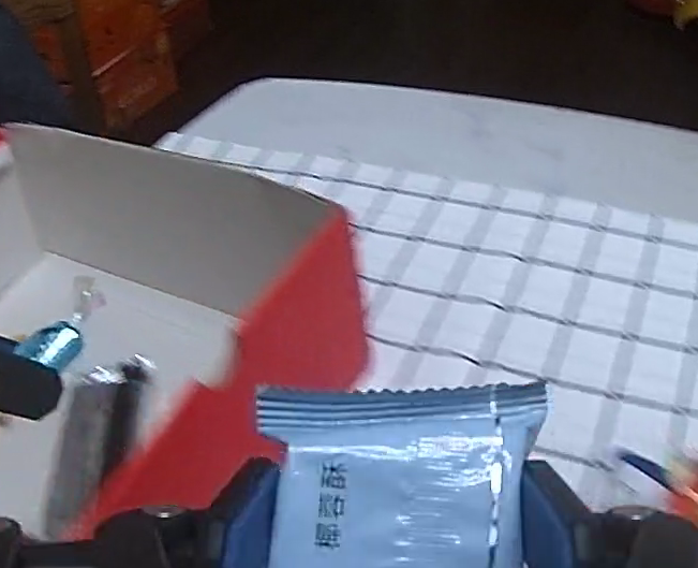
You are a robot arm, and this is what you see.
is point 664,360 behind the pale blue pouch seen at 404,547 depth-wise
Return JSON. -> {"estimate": true}
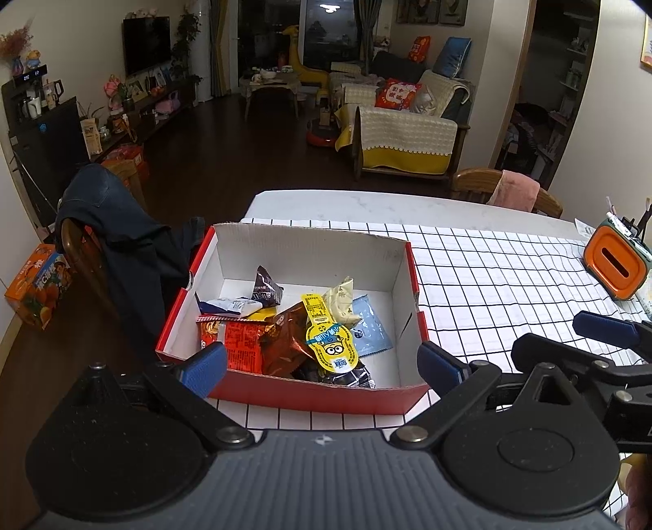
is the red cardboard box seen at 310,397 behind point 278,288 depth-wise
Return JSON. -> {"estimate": false}
